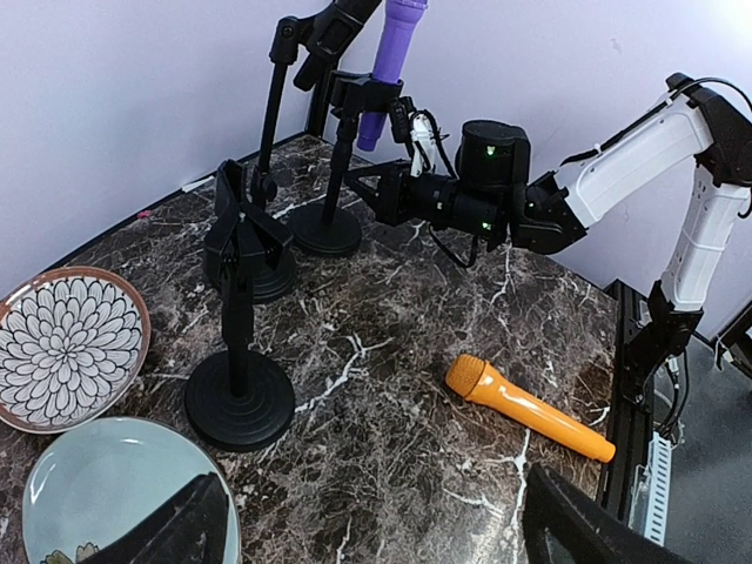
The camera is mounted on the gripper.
**In the camera's view, which way, left or right, should the orange microphone be pushed to move it toward the gripper?
A. left
B. right**
A.

**Between the patterned plate at column 74, row 326 and the image centre, which has the smaller pixel x-coordinate, the object or the centre?
A. the centre
B. the object**
B.

**Is the strip of image to the left of the patterned plate at column 74, row 326 narrower than the strip to its right?
A. no
B. yes**
B.

